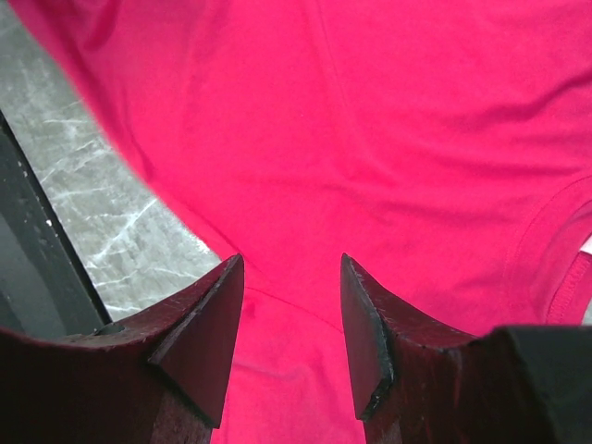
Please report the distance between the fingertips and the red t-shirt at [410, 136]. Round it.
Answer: The separation between the fingertips and the red t-shirt at [410, 136] measures 8 inches.
